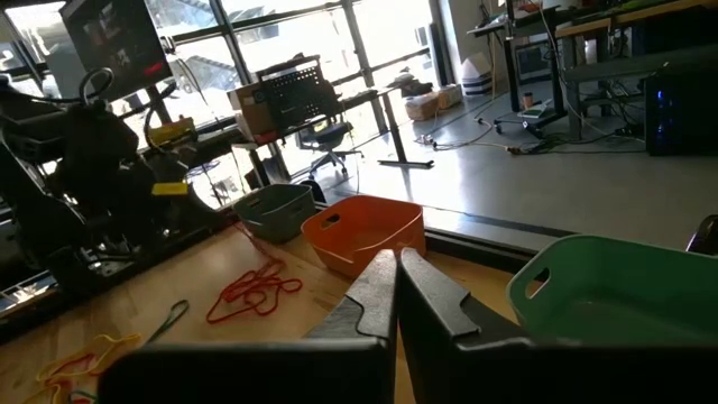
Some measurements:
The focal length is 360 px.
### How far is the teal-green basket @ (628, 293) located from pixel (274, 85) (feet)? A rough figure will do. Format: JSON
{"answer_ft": 8}

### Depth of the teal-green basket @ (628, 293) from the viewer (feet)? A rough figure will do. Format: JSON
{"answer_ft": 1}

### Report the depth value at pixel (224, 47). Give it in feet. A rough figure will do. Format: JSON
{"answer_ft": 12}

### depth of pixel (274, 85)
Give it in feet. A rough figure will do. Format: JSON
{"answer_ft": 8}

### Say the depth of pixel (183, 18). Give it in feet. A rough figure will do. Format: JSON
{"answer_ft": 11}

